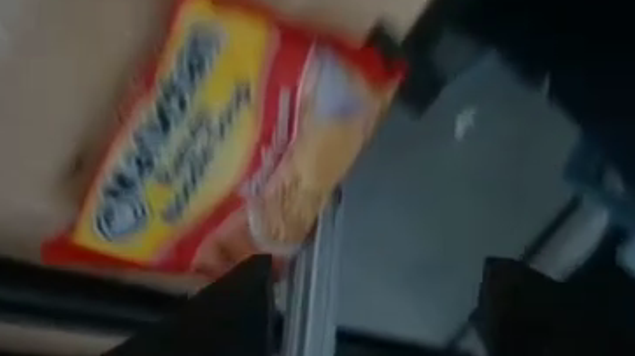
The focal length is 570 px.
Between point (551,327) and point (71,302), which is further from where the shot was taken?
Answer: point (71,302)
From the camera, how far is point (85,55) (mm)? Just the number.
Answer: 232
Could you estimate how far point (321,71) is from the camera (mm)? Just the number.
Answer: 250
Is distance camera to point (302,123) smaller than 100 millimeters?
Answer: No.
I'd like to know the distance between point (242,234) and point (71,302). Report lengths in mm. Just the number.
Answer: 90
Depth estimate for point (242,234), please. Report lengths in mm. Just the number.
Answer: 281
